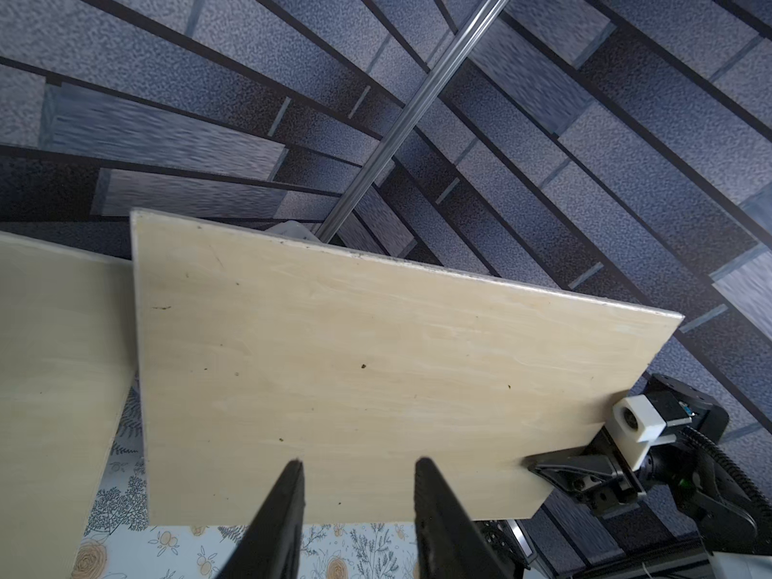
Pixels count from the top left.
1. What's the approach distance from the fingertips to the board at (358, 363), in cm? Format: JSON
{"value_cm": 12.7}
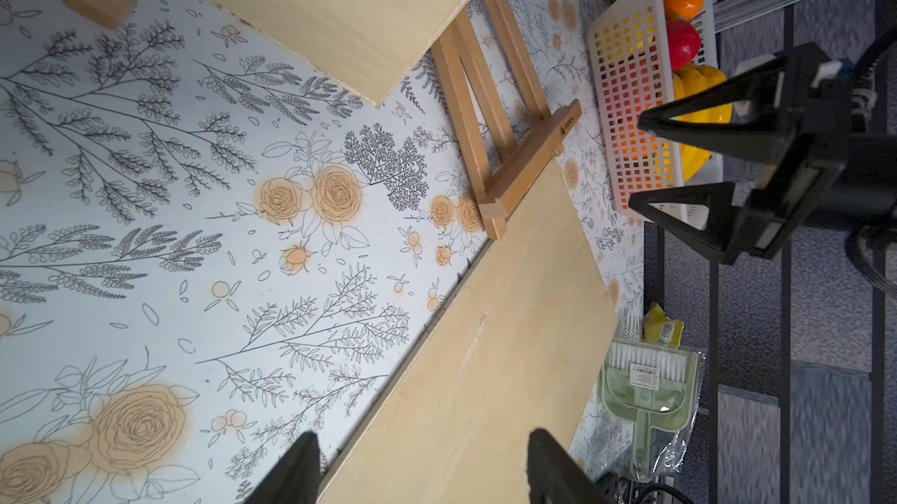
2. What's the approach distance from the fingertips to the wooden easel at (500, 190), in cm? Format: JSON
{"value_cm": 25.5}
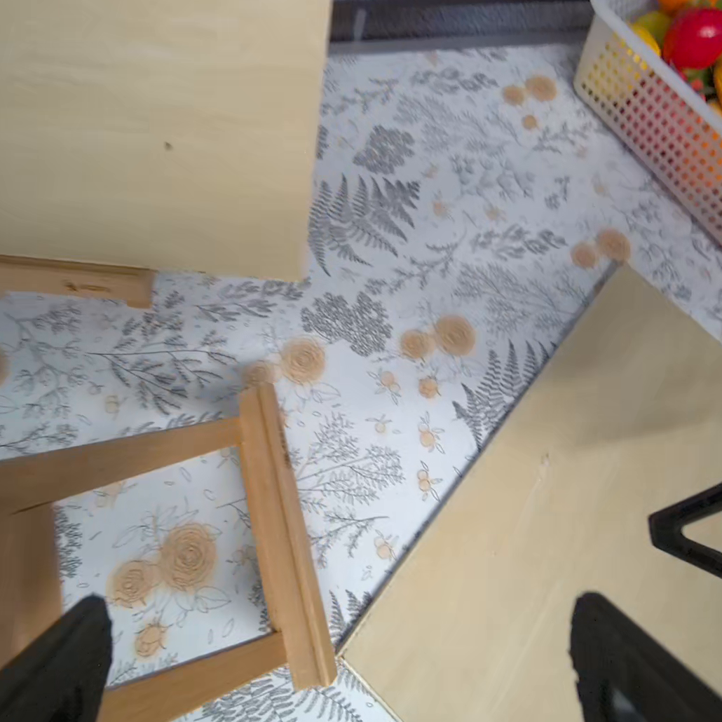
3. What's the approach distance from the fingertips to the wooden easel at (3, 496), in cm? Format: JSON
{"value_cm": 6.9}
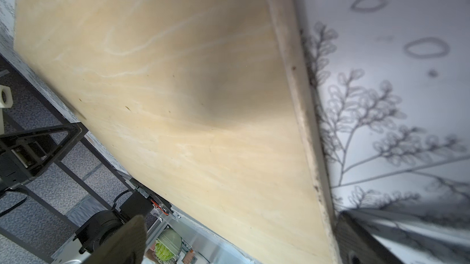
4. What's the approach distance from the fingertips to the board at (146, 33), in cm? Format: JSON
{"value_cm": 2.6}
